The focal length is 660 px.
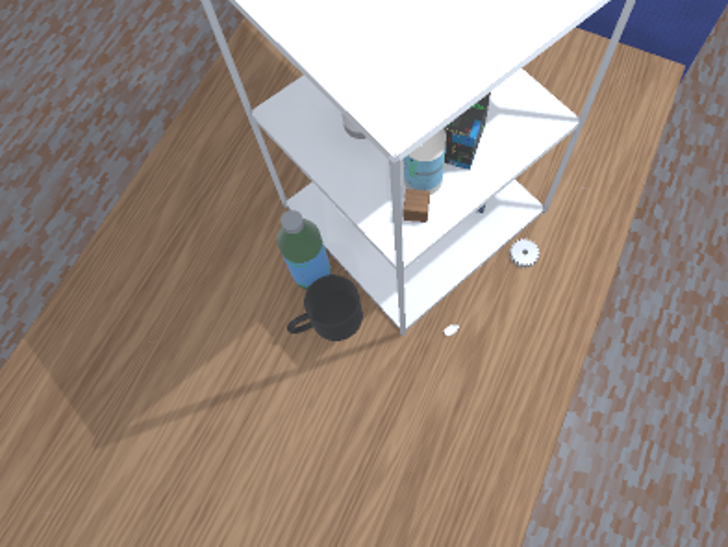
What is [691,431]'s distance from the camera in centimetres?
154.2

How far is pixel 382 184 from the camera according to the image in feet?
2.747

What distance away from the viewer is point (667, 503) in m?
1.490

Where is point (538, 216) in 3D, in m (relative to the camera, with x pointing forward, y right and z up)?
(1.100, 0.298, 0.099)

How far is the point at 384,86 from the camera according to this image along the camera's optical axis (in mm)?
578

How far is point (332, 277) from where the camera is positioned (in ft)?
3.310

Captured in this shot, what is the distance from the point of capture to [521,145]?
84.5cm

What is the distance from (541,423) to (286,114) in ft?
1.910

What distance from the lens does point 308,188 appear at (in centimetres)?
113.8

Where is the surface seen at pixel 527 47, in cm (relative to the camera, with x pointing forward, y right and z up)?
(58.4, 14.9, 20.7)

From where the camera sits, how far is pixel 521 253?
42.01 inches

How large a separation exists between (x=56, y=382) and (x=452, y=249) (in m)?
0.643

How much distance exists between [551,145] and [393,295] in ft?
1.168

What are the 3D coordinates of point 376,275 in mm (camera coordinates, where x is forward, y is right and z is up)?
(1072, 23, -2)

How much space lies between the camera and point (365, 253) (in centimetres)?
108.8

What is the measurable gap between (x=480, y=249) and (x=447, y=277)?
0.245ft
